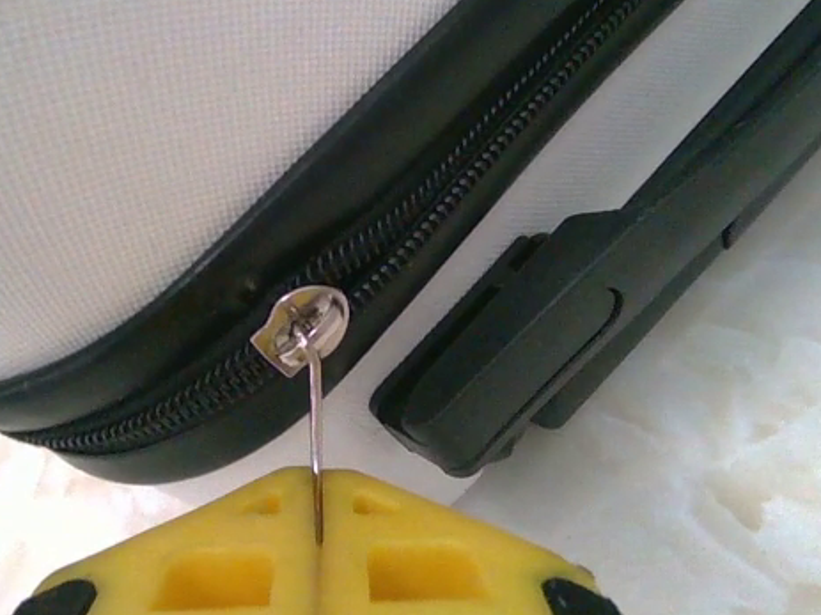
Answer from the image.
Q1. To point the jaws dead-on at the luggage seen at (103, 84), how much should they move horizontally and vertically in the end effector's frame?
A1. 2.4 cm left, then 5.5 cm up.

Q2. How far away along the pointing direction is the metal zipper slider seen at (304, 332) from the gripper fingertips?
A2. 1.2 cm.

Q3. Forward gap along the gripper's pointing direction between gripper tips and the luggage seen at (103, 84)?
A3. 0.9 cm.

